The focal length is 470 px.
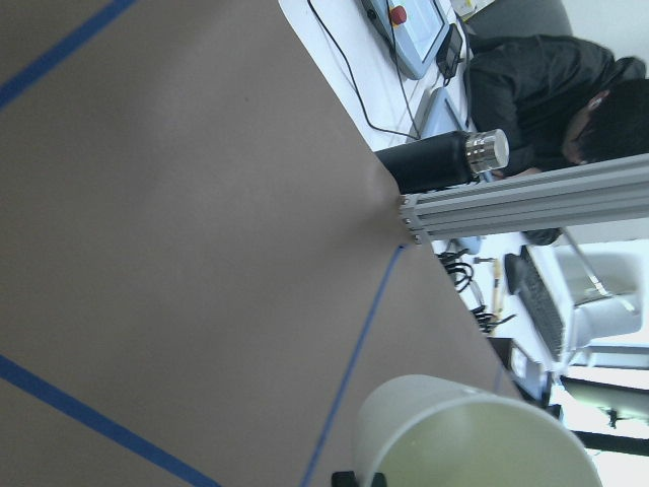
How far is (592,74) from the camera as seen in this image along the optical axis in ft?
3.623

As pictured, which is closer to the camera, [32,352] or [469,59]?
[32,352]

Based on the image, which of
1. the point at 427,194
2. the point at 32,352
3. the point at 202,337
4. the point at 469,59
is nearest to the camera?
the point at 32,352

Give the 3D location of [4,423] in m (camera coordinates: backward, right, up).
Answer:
(-0.267, -0.182, -0.101)

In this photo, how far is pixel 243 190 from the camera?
420 mm

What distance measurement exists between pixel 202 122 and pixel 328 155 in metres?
0.163

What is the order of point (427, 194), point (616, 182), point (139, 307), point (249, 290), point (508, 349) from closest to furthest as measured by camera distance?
point (139, 307), point (249, 290), point (616, 182), point (427, 194), point (508, 349)

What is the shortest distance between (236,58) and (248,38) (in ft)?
0.094

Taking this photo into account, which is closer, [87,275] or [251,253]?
[87,275]

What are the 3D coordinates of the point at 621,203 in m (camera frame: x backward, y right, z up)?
(-0.475, 0.299, 0.043)

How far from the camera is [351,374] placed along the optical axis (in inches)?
20.33

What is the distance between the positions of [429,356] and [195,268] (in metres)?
0.398

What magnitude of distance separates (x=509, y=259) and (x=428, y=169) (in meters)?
0.683

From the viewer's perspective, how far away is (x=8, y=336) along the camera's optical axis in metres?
0.272

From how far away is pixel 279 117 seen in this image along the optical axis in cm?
46.3

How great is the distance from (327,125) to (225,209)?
0.583 feet

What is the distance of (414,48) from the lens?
85.7 centimetres

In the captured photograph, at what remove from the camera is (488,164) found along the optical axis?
593mm

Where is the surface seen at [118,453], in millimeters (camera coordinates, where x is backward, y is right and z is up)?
(-315, -138, -138)

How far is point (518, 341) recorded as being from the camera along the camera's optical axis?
1.246m

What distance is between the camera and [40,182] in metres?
0.293

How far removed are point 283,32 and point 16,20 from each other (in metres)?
0.251

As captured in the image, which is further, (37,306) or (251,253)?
(251,253)
